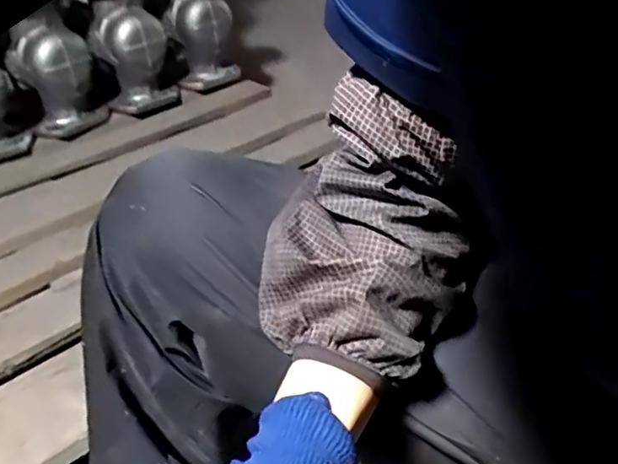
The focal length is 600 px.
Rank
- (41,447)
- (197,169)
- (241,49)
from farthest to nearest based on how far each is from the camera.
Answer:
(241,49) > (41,447) > (197,169)

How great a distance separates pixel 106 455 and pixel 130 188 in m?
0.23

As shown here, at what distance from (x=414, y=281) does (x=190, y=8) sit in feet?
3.42

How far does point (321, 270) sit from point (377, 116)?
0.09 m

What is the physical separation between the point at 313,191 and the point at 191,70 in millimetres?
1023

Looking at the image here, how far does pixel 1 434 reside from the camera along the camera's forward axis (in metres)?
0.63

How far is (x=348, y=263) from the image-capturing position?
325 millimetres

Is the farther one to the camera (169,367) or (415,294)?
(169,367)

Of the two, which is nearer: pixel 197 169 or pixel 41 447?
pixel 197 169

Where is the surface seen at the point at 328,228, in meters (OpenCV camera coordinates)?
(0.012, -0.002, 0.355)

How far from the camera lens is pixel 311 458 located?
11.50 inches

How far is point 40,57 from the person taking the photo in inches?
40.83

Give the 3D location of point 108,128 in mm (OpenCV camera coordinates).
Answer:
(-391, -202, 1189)

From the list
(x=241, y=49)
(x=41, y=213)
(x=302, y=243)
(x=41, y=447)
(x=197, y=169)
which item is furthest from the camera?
(x=241, y=49)

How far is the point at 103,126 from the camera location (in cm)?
119.5

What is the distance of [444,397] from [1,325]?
0.66 m

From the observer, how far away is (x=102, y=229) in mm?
395

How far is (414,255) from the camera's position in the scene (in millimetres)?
332

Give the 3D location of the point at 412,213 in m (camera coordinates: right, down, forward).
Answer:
(0.058, -0.011, 0.337)

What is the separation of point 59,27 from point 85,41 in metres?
0.06

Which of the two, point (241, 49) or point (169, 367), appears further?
point (241, 49)

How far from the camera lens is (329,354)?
1.053 feet

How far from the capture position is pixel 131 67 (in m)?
1.23
